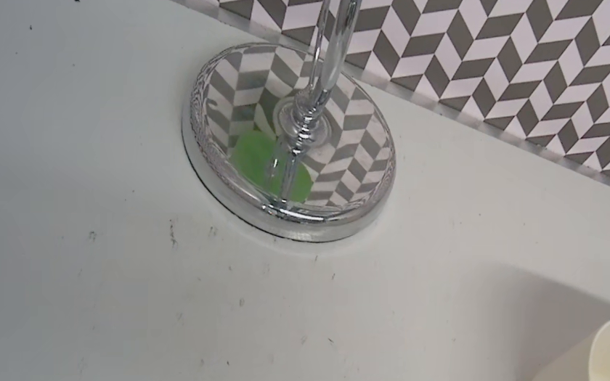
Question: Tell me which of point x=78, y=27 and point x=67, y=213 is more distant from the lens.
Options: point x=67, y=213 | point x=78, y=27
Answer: point x=78, y=27

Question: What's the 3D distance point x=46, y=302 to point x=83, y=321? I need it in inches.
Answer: 0.8 in

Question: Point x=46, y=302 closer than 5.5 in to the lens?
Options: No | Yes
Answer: No

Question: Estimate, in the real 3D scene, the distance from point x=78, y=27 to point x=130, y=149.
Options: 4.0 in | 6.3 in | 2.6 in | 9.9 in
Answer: 4.0 in

